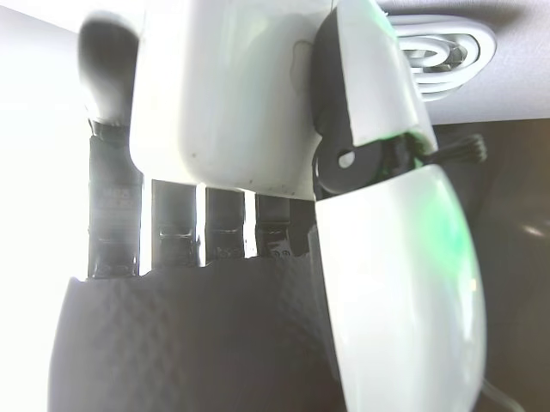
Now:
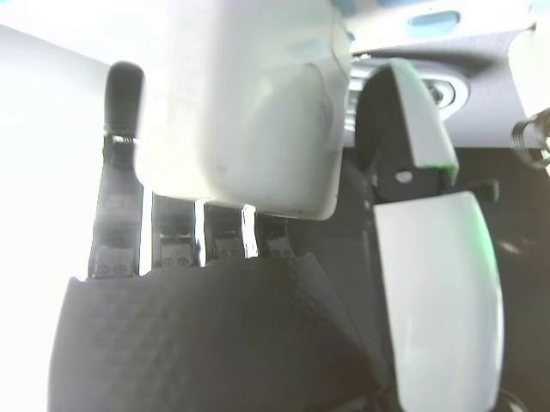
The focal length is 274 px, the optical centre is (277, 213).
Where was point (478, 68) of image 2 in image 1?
[504, 20]
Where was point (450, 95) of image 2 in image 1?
[475, 53]
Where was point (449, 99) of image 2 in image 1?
[473, 57]
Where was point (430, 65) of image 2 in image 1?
[454, 19]
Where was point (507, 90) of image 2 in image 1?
[535, 45]
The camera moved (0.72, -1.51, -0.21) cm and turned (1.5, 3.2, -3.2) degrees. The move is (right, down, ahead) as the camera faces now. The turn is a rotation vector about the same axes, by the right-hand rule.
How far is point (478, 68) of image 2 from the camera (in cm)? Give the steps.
Match in image 1: (504, 20)
Lens distortion: too large to triangulate
Depth: about 21.5 cm
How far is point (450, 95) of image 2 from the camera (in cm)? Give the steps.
Match in image 1: (475, 53)
Lens distortion: too large to triangulate
Depth: about 21.4 cm
